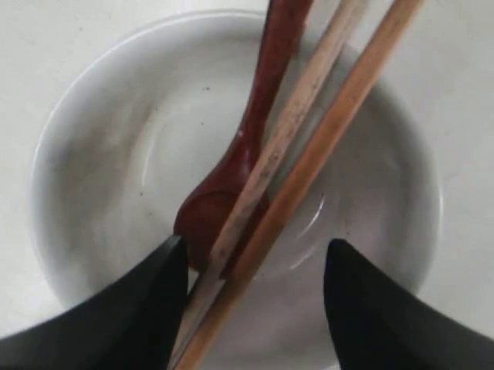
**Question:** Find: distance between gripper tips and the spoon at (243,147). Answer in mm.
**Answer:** 41 mm.

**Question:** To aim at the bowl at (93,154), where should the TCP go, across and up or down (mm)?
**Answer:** Left: 55 mm / up: 31 mm.

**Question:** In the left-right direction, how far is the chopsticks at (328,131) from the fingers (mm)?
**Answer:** Right: 20 mm.

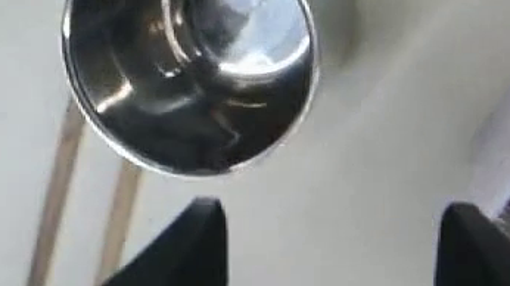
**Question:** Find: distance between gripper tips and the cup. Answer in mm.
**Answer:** 151 mm.

